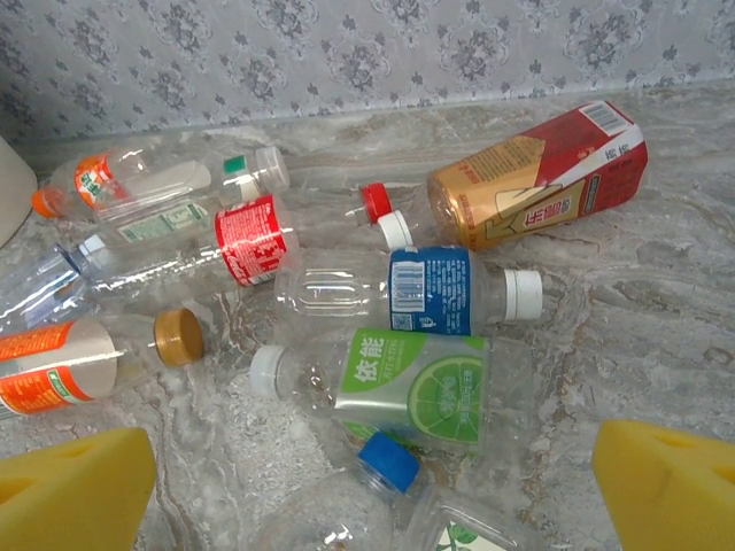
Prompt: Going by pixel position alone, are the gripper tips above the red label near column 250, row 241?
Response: No.

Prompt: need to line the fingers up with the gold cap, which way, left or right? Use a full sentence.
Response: Relative to my fingers, the gold cap is on my left.

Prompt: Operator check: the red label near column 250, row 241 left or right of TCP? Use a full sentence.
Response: The side of the gripper that the red label near column 250, row 241 is on is the left.

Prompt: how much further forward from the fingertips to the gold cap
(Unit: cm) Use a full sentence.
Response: Along where the gripper points, the separation between its tips and the gold cap is 18.8 cm.

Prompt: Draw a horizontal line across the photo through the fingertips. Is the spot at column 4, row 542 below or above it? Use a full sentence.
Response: In the photo, the spot at column 4, row 542 is below the fingertips.

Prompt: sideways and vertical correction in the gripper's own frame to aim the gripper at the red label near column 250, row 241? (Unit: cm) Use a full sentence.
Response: To center the red label near column 250, row 241 on the tool axis, the gripper moves 8.4 cm to the left and 4.2 cm down.

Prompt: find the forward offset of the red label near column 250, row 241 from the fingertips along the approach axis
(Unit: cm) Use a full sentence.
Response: The forward distance from the fingertips along the tool axis to the red label near column 250, row 241 is 22.9 cm.

